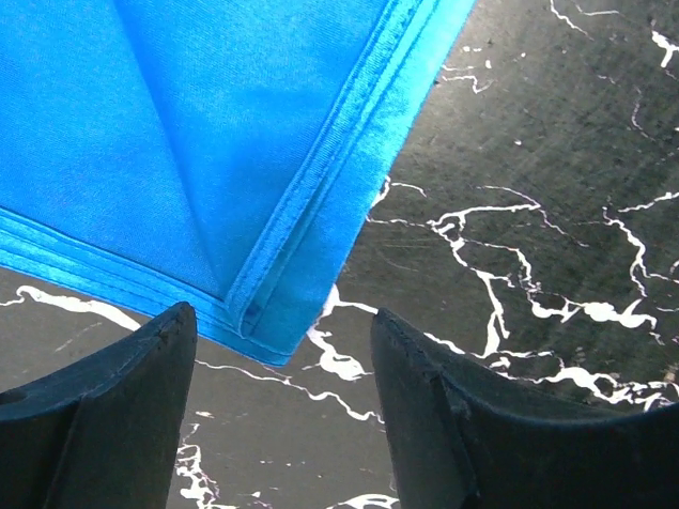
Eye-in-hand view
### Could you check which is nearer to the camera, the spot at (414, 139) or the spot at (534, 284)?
the spot at (414, 139)

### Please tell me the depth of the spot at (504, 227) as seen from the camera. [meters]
~0.181 metres

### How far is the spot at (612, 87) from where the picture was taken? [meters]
~0.166 metres

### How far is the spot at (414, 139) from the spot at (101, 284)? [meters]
~0.122 metres

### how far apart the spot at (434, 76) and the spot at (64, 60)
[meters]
~0.114 metres

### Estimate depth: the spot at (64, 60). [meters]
~0.130 metres

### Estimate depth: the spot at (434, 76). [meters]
~0.149 metres

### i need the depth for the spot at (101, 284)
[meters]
~0.159 metres

